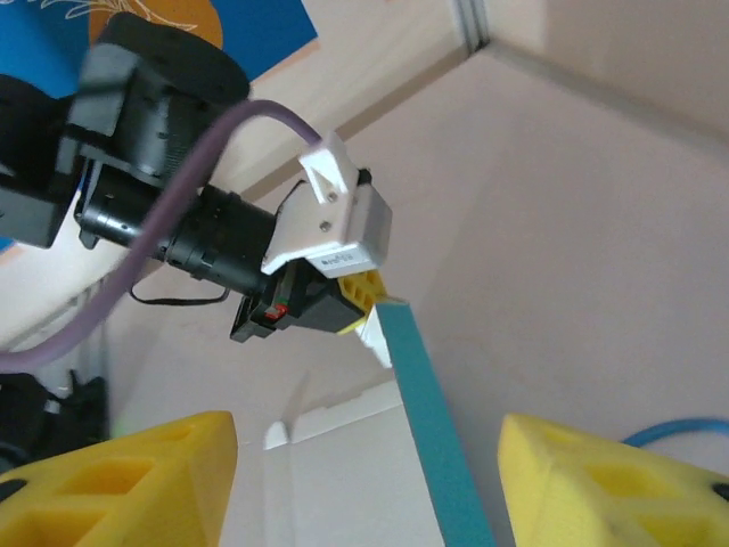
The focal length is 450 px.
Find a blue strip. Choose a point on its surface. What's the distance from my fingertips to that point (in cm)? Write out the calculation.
Where the fingertips would meet: at (368, 433), depth ≈ 9.4 cm
Blue strip: at (453, 495), depth ≈ 22.0 cm
Forward = object depth - fingertip depth = 22.0 - 9.4 = 12.6 cm
Right of the fingertips ≈ 4.4 cm
Down from the fingertips ≈ 7.6 cm
Total distance = sqrt(forward^2 + right^2 + down^2) = sqrt(12.6^2 + 4.4^2 + 7.6^2) = 15.4 cm
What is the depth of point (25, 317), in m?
0.735
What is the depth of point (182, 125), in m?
0.206
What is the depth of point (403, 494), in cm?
36.3
